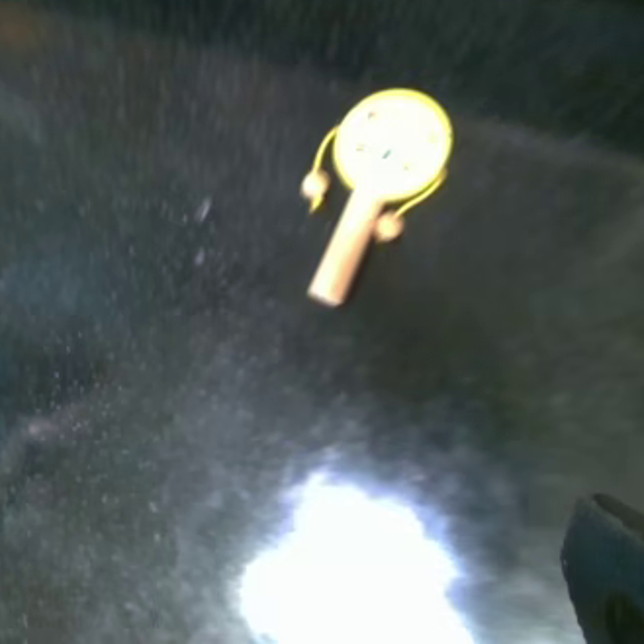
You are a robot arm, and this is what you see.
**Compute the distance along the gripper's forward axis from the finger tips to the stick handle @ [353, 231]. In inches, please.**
7.6 inches more.

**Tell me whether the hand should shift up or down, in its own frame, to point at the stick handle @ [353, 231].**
You'd move down.

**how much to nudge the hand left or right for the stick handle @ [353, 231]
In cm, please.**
It comes to 3.1 centimetres right.

